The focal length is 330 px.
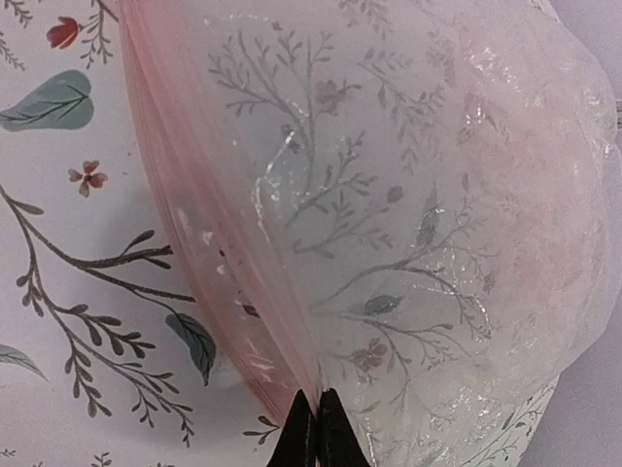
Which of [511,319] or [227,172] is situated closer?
[227,172]

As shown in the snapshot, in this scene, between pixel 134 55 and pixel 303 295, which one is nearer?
pixel 134 55

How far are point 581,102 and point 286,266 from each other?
0.324 m

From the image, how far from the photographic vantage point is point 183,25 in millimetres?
89

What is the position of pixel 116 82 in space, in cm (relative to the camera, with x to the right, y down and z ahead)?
(-5.9, -4.5, 8.1)

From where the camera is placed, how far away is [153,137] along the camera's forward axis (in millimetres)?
88

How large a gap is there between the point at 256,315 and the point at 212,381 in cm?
2.8

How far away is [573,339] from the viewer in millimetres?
252

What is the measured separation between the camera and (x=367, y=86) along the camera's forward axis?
0.406ft

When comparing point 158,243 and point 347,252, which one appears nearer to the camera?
point 158,243

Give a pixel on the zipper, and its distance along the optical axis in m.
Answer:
(209, 234), 0.099 m

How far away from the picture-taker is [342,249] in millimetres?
122

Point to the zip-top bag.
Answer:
(436, 196)

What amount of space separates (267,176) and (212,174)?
1.8 centimetres

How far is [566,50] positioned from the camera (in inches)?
8.87

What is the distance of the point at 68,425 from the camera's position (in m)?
0.077

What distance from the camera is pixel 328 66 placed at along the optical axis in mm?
115

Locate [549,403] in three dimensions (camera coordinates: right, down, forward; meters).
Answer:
(0.288, 0.208, 0.294)

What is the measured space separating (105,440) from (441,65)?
21.6 centimetres
